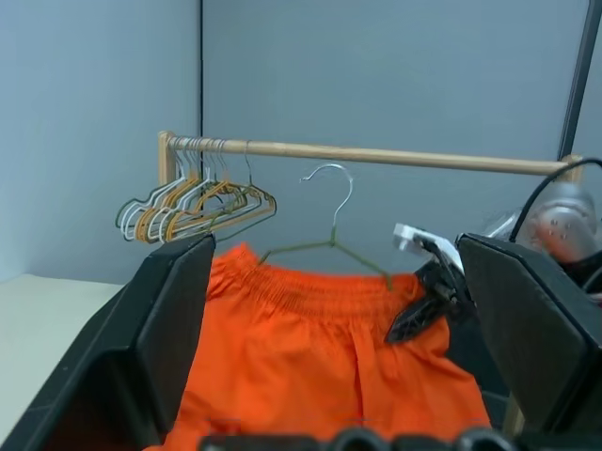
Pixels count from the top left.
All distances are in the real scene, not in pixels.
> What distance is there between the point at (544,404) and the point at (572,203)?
33.4 cm.
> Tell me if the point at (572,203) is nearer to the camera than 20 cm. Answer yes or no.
No.
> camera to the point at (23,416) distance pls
5.2 cm.
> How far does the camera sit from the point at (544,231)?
33.9 cm.
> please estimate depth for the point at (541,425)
6.9 cm.
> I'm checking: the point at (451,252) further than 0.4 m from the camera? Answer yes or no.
No.
